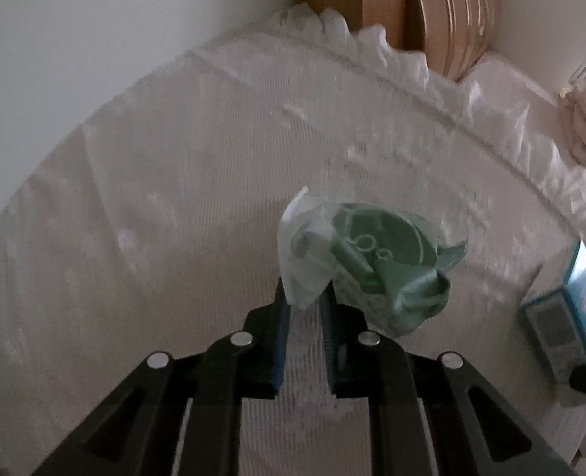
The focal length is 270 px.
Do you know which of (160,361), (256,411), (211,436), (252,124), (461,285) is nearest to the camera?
(211,436)

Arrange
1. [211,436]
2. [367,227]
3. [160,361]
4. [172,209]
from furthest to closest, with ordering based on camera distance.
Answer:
[172,209]
[367,227]
[160,361]
[211,436]

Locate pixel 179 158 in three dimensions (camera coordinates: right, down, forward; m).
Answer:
(-0.095, -0.065, 0.200)

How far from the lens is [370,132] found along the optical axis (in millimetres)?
207

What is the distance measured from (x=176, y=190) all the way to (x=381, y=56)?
26.1cm

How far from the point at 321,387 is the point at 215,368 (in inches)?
3.71

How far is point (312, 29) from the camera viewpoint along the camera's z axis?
0.273m

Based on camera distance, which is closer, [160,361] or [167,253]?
[160,361]

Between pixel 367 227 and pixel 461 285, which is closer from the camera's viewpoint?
pixel 367 227

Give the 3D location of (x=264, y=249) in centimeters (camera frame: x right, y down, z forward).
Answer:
(-1.8, 0.8, 17.0)

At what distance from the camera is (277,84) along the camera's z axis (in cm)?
23.4

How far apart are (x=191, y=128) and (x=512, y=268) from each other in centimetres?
29.5

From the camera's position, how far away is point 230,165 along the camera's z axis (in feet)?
0.641

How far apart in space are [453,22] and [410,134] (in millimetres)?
488

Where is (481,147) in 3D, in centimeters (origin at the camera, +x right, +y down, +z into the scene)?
(18.2, -8.6, 20.0)

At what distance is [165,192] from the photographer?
0.187 meters

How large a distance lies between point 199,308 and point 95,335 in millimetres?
90

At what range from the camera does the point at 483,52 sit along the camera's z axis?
0.837 meters

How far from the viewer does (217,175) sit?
192mm

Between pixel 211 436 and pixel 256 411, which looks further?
pixel 256 411

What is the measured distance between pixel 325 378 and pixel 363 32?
0.363 metres

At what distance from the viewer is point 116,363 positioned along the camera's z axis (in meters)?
0.138

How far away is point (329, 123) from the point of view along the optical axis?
21.1cm
